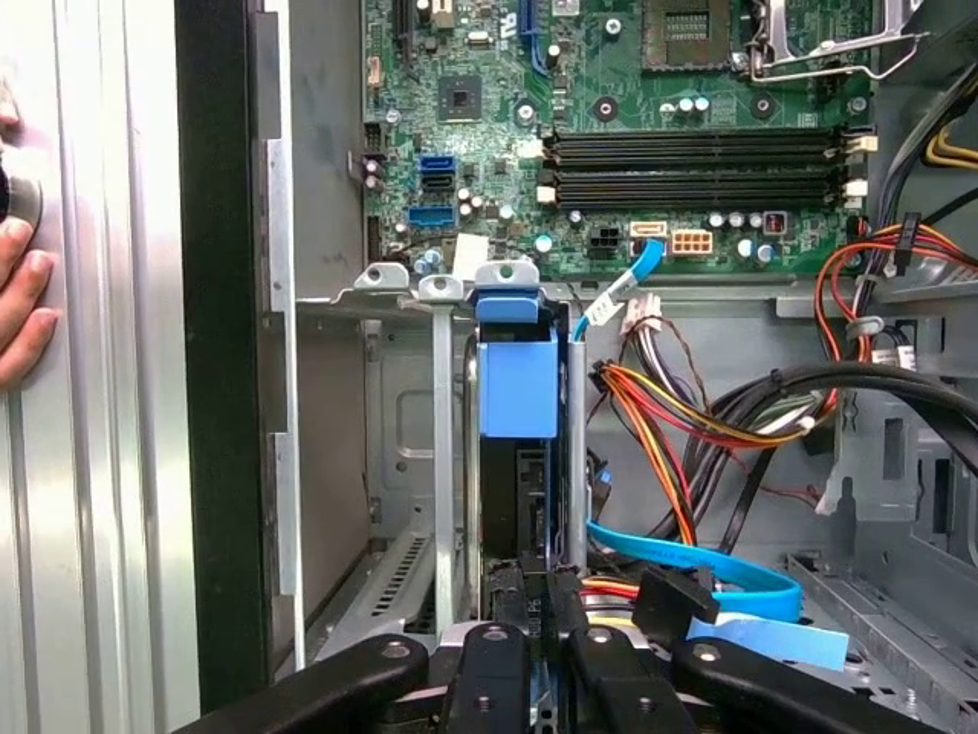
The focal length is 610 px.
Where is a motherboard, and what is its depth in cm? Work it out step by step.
Position in the image: (558, 133)
Opposite edges: (365, 139), (851, 139)
Span in the image = 851 - 365 = 486 px
Actual span: about 22.8 cm
Distance from the camera = focal length * actual span / span in the image = 610 * 22.8 / 486 = 28.6 cm
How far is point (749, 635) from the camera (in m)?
0.12
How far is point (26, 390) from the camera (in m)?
0.34
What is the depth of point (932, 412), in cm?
21.4
